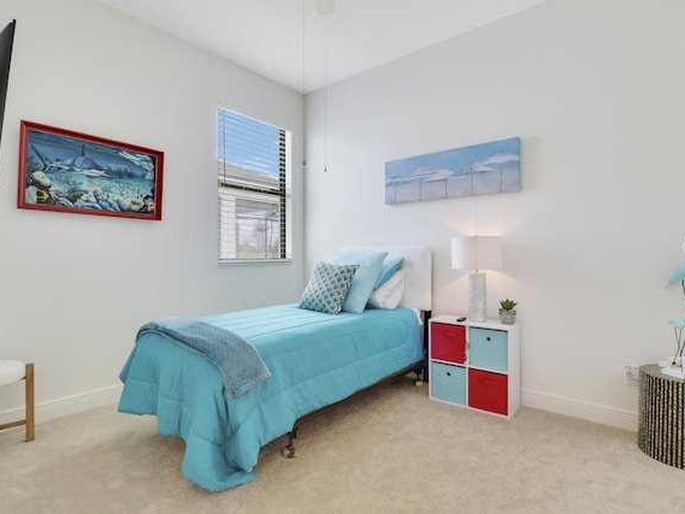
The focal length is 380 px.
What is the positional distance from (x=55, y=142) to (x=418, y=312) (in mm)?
2868

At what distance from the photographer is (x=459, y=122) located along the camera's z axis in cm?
309

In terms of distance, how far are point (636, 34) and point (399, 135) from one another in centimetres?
173

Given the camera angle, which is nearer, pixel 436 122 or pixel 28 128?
pixel 28 128

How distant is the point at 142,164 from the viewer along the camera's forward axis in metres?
2.94

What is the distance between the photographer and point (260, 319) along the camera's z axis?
2513 millimetres

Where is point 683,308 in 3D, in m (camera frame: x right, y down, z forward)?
(1.98, 0.30, 2.22)

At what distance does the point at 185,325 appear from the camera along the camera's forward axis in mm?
2078

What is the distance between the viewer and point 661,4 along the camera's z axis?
227 cm

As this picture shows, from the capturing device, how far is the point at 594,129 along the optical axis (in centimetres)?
249

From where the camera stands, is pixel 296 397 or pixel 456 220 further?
pixel 456 220

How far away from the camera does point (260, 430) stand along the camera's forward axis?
179 cm

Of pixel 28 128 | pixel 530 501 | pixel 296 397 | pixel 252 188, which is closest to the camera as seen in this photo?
pixel 530 501

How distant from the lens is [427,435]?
7.40 feet

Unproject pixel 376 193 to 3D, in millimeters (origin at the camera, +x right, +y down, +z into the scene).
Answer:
(322, -608, 3630)

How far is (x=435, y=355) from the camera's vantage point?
2831 millimetres

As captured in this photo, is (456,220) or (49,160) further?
(456,220)

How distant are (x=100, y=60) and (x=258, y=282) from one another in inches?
85.3

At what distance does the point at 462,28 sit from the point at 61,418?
4.03m

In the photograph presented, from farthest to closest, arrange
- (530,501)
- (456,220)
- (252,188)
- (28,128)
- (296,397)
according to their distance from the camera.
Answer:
1. (252,188)
2. (456,220)
3. (28,128)
4. (296,397)
5. (530,501)

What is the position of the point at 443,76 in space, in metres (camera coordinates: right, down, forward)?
(0.84, -1.51, 3.18)

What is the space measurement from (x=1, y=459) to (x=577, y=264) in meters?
3.54

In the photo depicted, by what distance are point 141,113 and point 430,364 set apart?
9.57ft
